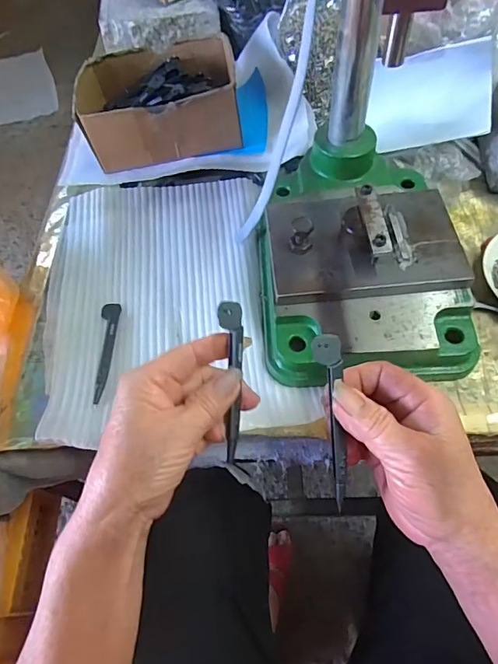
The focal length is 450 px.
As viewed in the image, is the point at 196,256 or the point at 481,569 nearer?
the point at 481,569

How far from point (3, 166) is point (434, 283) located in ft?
4.24

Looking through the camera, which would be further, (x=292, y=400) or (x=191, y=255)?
(x=191, y=255)

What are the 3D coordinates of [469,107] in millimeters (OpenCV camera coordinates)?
(211, -215, 430)

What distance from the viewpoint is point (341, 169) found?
0.41 metres

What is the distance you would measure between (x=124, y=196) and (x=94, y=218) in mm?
39

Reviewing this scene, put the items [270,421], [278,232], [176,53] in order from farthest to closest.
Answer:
[176,53] > [278,232] > [270,421]

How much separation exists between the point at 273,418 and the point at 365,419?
0.10 m

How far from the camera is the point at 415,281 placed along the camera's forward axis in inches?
13.48

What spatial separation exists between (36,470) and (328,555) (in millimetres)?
604

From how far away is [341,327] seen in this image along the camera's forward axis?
13.28 inches

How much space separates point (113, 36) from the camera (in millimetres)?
516

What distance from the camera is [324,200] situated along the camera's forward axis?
39.1cm

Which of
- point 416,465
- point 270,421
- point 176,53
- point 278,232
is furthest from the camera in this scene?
point 176,53

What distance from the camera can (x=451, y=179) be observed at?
425 mm

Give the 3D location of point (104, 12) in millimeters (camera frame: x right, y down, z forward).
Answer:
(-165, -366, 515)

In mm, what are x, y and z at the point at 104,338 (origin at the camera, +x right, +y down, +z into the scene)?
(-124, 6, 386)

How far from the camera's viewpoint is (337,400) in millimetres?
252

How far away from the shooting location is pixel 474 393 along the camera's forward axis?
345 millimetres

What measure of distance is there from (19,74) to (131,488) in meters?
1.59

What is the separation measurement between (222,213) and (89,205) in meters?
0.14

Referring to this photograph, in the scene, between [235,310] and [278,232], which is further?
[278,232]

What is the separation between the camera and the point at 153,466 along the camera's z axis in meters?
0.24
